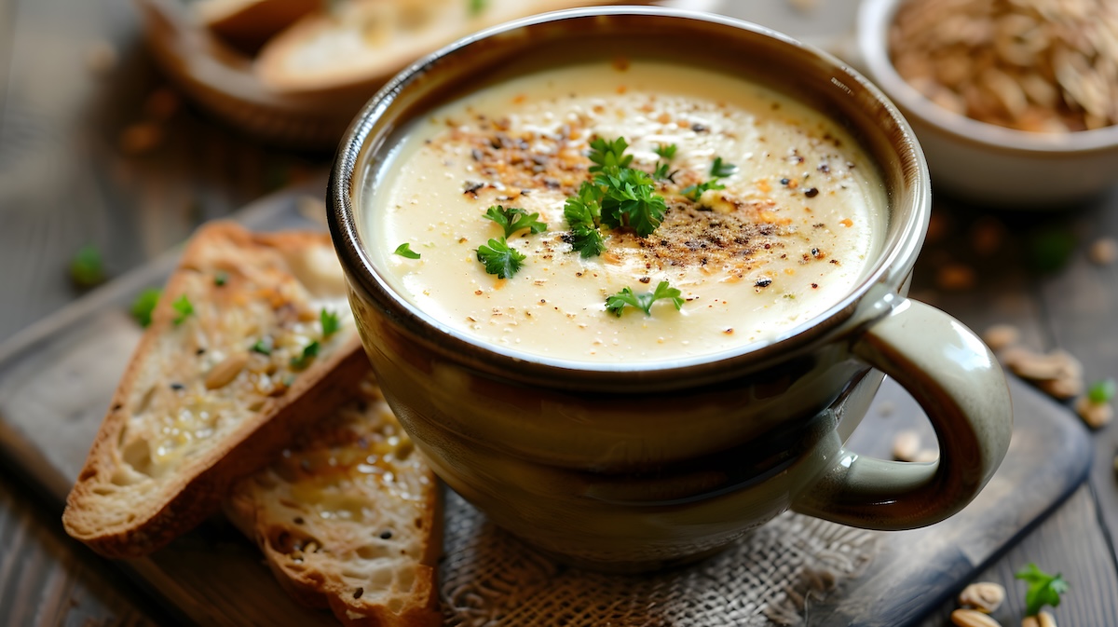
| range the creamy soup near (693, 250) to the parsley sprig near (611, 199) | 1.9 centimetres. |
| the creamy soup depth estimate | 32.2 centimetres. |
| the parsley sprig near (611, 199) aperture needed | 1.8 centimetres. |
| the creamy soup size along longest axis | 10.5 centimetres. |
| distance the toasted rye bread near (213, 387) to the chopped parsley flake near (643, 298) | 13.1 centimetres. |
